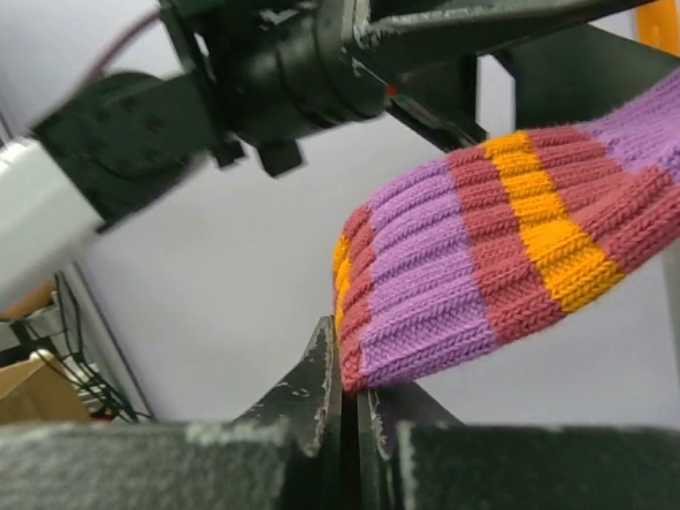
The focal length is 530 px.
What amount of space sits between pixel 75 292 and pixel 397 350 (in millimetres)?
647

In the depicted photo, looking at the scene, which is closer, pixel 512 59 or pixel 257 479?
pixel 257 479

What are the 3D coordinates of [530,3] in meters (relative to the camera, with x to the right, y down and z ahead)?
(0.049, -0.065, 0.135)

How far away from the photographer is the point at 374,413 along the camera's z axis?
0.263 ft

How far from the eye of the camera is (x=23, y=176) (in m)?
0.240

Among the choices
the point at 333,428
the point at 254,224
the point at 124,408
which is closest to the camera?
the point at 333,428

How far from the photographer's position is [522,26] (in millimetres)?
138

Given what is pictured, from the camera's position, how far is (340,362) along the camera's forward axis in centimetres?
10.2

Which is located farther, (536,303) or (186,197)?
(186,197)

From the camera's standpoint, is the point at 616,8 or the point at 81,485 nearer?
the point at 81,485

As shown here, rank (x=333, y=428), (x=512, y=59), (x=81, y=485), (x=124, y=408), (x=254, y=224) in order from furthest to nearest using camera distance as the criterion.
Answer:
1. (x=124, y=408)
2. (x=254, y=224)
3. (x=512, y=59)
4. (x=333, y=428)
5. (x=81, y=485)

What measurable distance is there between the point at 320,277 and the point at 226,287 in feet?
0.381

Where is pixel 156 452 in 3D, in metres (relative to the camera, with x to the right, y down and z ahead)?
(-0.011, 0.012, 0.033)

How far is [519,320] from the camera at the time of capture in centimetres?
8.6

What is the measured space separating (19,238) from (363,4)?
19.5 centimetres

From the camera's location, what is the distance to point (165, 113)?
0.233 m

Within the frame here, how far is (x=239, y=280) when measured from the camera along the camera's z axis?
624 millimetres

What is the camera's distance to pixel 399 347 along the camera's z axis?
9.0 centimetres

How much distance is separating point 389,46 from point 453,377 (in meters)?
0.518

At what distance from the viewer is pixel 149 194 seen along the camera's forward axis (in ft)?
0.816

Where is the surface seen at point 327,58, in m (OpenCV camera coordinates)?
(-0.005, -0.081, 0.219)

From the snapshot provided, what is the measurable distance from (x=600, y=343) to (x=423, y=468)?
0.608 meters

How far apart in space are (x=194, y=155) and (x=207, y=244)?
15.21 inches
